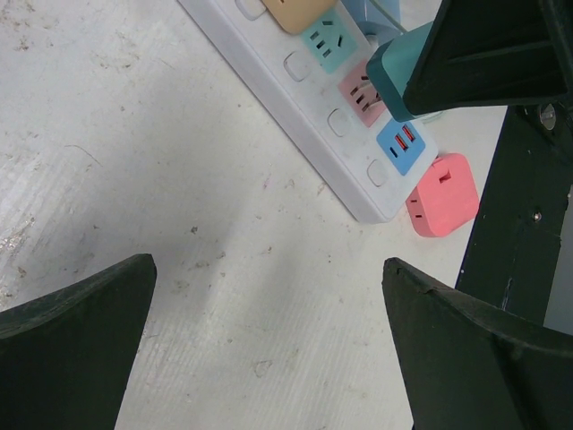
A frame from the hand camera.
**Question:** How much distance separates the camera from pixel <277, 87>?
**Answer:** 222 mm

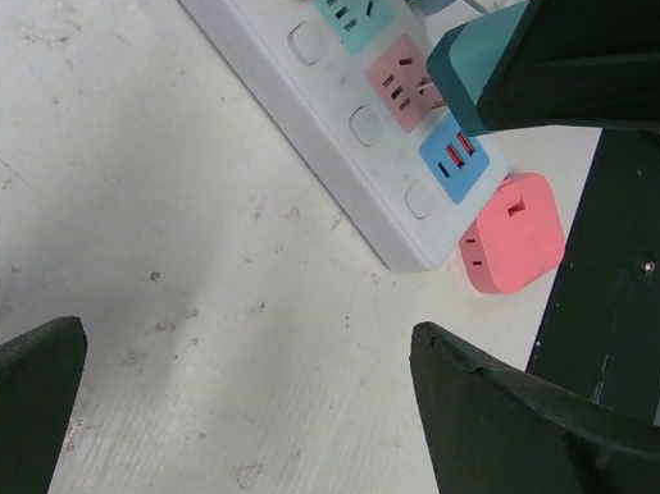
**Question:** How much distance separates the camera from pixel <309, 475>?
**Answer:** 251 mm

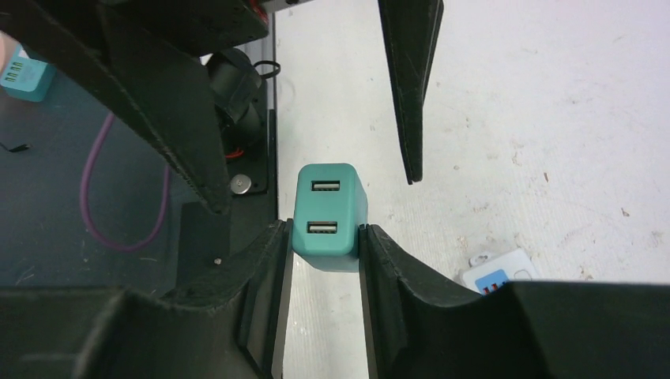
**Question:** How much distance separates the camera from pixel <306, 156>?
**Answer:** 485 mm

